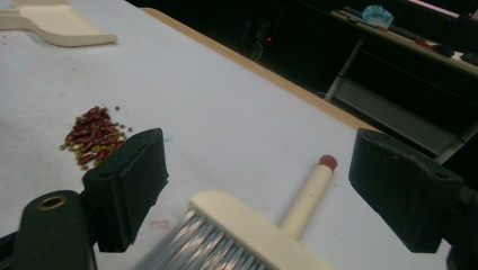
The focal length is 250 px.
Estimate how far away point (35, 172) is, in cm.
20.4
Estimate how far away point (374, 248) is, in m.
0.244
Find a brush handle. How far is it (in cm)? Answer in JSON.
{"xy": [294, 222], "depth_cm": 22.6}
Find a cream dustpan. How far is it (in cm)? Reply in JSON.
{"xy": [46, 17], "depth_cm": 42.8}
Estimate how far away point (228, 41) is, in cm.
174.7
